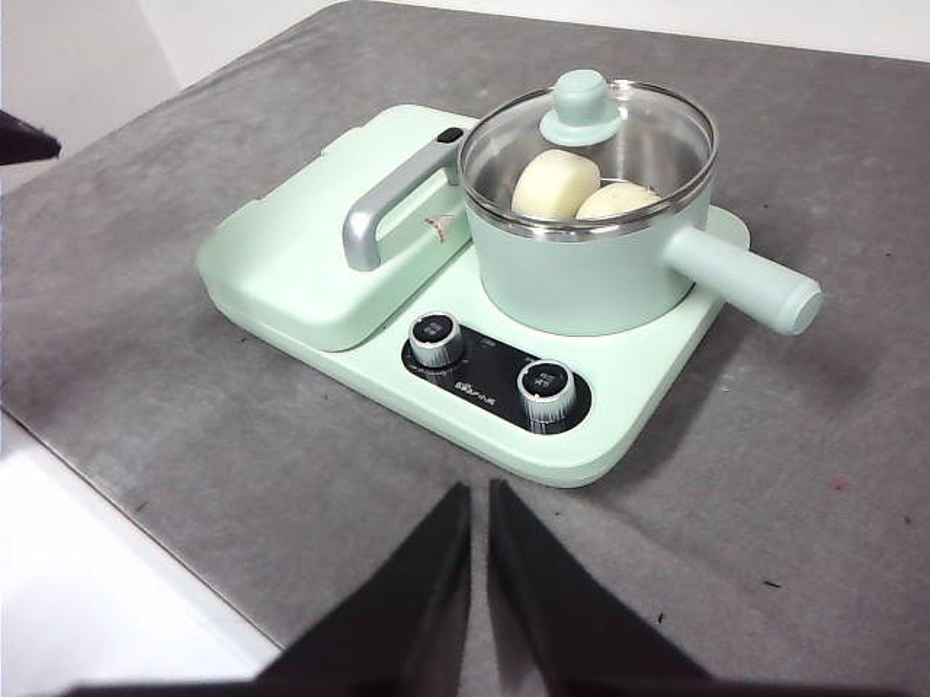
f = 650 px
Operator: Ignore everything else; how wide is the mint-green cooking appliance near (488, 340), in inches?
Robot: Something like 11.0 in.
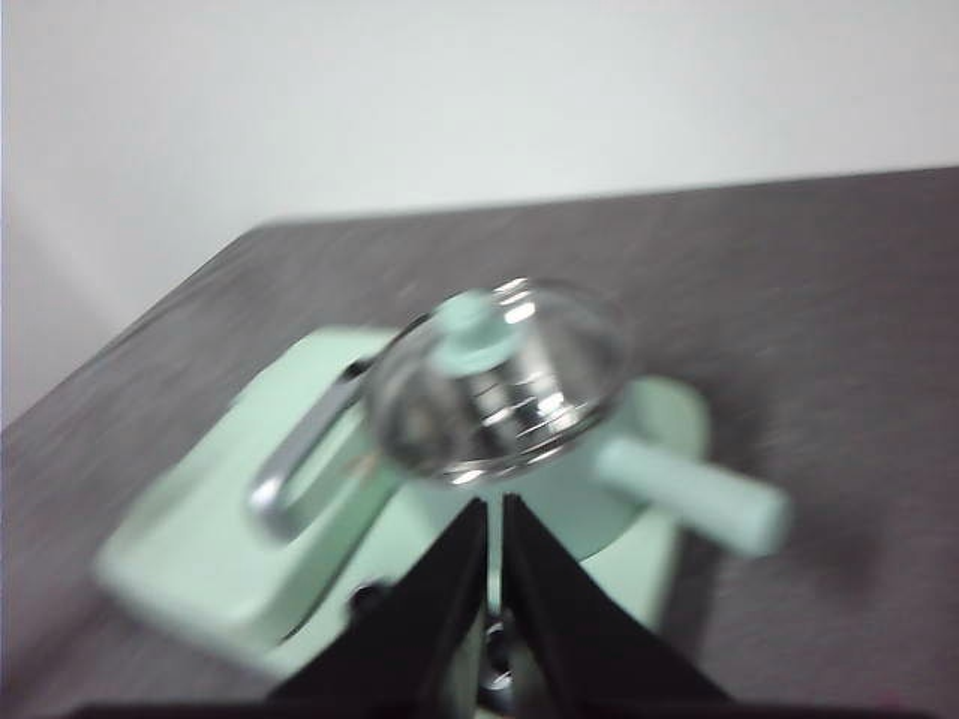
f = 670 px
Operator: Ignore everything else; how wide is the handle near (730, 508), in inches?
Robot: Something like 1.1 in.
